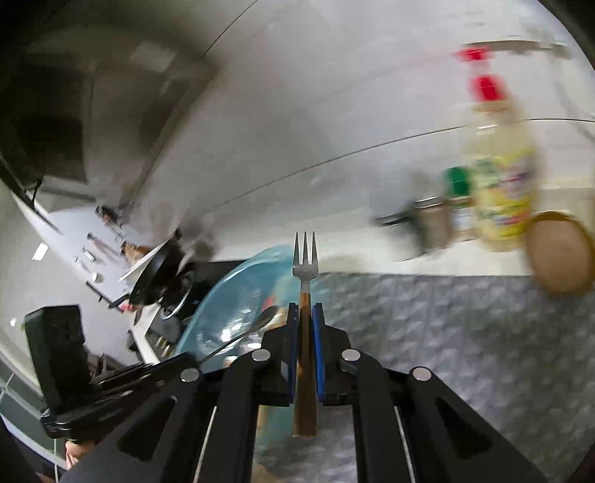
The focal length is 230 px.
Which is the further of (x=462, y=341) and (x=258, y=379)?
(x=462, y=341)

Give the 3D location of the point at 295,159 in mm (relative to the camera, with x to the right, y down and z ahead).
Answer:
(-5, -153, 410)

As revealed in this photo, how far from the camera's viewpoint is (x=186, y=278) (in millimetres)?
846

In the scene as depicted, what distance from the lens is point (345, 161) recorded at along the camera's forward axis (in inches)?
14.43

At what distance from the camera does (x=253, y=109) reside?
35.1 centimetres

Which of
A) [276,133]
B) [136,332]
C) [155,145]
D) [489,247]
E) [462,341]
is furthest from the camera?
[136,332]

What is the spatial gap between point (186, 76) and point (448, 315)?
556 mm

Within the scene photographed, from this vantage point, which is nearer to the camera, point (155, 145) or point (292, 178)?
point (292, 178)

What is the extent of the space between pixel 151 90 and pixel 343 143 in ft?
1.17

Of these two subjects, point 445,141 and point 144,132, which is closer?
point 445,141

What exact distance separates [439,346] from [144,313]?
51.70 inches

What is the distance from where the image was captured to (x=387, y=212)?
28.5 centimetres

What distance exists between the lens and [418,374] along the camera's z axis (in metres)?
0.06

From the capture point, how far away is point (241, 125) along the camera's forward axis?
0.39 m

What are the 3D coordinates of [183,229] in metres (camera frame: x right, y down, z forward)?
(-0.503, -0.058, 0.919)

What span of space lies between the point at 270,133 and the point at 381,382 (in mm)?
409

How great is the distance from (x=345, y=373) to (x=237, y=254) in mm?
678

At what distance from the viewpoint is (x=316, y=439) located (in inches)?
8.20

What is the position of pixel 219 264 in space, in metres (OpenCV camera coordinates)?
(-0.274, 0.079, 0.765)

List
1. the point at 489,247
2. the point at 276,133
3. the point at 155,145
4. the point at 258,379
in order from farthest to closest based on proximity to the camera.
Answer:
the point at 155,145 → the point at 276,133 → the point at 489,247 → the point at 258,379

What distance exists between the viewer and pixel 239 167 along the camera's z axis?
1.583ft

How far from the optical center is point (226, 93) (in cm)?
33.8

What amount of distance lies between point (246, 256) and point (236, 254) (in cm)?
6.6
